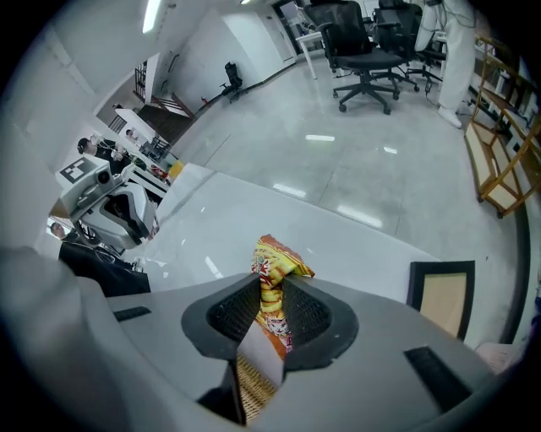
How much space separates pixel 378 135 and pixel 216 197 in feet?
3.452

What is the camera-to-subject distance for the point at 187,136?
2.903 meters

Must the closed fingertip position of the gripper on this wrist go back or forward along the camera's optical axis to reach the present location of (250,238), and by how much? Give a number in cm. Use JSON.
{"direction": "forward", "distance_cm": 12.3}

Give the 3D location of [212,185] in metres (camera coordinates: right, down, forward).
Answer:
(-0.185, -0.081, 0.375)

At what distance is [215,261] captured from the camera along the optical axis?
0.245m

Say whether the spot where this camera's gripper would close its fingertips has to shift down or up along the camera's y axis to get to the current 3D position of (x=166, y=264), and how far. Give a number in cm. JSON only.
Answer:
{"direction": "down", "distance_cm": 12.2}

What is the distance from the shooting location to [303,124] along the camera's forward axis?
103.7cm

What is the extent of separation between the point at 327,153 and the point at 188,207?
0.845m

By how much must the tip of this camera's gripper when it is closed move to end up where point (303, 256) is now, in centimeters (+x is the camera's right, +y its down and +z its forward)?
(5.3, 1.3, 6.8)

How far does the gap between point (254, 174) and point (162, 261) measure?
2.826 ft

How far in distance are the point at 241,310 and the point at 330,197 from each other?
682mm

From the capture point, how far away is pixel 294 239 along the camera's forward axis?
192 millimetres

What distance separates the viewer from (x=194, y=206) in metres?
0.377

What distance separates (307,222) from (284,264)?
11.1 cm

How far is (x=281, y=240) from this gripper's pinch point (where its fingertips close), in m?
0.098

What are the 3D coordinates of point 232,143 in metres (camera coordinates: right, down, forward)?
(-0.503, -0.872, 1.507)

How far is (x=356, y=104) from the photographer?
2.822 ft

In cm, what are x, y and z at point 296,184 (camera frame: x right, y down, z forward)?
(15.4, -16.8, 78.6)

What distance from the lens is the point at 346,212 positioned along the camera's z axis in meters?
0.579

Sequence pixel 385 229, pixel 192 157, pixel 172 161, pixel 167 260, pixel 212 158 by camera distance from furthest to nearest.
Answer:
pixel 172 161 > pixel 192 157 > pixel 212 158 > pixel 385 229 > pixel 167 260

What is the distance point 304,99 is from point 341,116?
71.8cm

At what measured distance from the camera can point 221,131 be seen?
2052mm

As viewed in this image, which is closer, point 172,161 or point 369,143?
point 369,143

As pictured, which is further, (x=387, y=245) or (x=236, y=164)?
(x=236, y=164)

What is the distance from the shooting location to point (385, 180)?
53.3 centimetres

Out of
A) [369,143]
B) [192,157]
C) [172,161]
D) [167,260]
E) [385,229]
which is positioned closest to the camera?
[167,260]

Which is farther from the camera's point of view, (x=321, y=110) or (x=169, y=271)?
(x=321, y=110)
